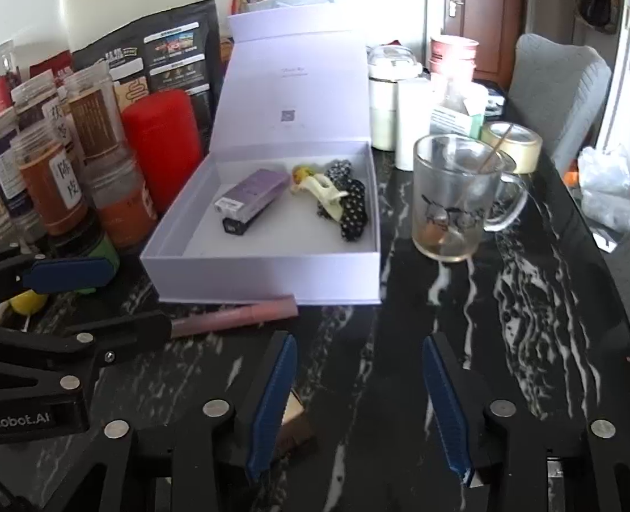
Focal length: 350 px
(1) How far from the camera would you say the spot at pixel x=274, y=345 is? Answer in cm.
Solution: 11.1 centimetres
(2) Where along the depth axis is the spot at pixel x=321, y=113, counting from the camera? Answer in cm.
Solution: 44.1 centimetres
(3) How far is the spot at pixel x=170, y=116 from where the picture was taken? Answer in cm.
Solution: 37.6 centimetres
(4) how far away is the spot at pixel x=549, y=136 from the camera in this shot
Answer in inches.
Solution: 21.2 inches
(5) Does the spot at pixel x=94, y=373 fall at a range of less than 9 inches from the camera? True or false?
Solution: true
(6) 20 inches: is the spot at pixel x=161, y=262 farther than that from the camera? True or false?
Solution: false
